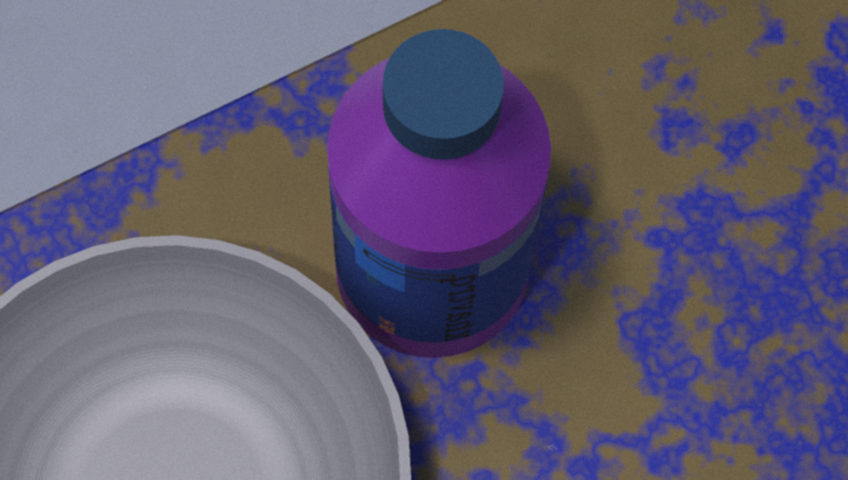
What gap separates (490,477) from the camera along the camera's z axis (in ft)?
1.931

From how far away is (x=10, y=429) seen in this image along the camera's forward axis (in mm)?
577

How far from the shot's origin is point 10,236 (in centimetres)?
61.3

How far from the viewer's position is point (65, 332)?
22.91 inches

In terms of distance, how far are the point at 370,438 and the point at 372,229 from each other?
0.252 ft

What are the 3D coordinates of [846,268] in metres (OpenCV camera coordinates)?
(0.131, 0.009, 0.614)

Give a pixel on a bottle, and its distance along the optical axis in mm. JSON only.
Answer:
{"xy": [436, 194], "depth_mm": 507}

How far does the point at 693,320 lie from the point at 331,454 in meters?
0.119

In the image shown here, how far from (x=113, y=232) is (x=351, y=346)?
0.095 meters

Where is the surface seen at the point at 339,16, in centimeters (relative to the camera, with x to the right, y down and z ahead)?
(-6.7, -17.7, 157.1)

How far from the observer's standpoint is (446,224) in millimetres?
512

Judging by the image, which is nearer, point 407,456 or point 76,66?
point 407,456

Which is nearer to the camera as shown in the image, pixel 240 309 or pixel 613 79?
pixel 240 309

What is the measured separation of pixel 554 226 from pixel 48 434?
6.56 inches

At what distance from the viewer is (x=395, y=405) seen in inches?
21.86

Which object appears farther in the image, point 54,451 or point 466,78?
point 54,451

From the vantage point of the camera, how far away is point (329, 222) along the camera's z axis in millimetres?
617

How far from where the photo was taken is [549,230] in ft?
2.025
